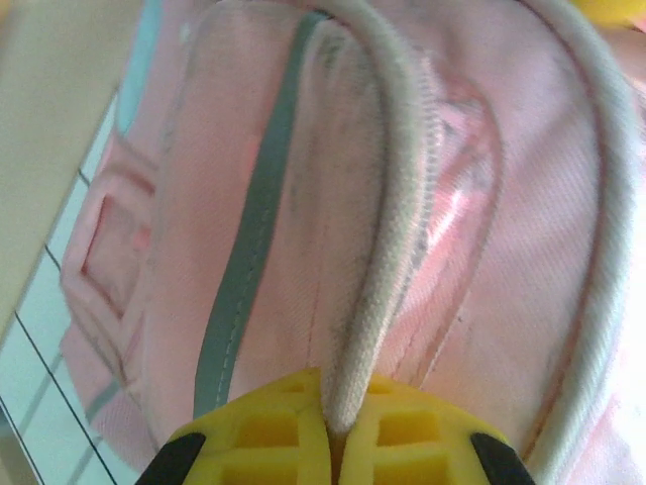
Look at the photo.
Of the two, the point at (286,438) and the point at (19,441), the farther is the point at (19,441).
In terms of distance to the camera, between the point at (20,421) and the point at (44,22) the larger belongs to the point at (20,421).
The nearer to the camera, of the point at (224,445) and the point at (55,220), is the point at (224,445).
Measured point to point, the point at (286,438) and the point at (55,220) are 469 millimeters apart.
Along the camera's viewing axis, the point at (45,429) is 434 millimeters out.
